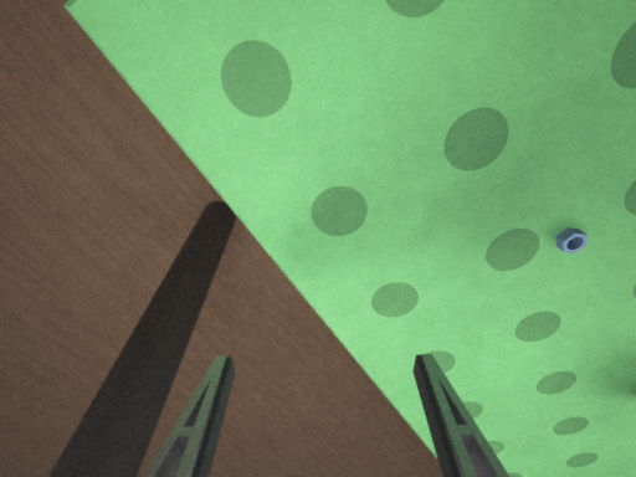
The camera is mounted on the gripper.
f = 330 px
(1) From this vantage point, how far off is the nut located at [574, 242] in centimetres? Leave out the unit.
Solution: 14.6
(2) Quick sanity check: the spot at [511, 143] more than 23 cm out from the camera?
Solution: No.
(3) Along the viewing direction, how far away is the spot at [213, 67] in centimetres? Leave out the unit.
Solution: 10.9
(4) What distance is the spot at [297, 193] from the camera at in centimetres? Leave out the unit.
Solution: 13.3
(5) Tell me the distance from the camera to the spot at [27, 369]. [centimetres] Leave out the unit.
Solution: 127.3
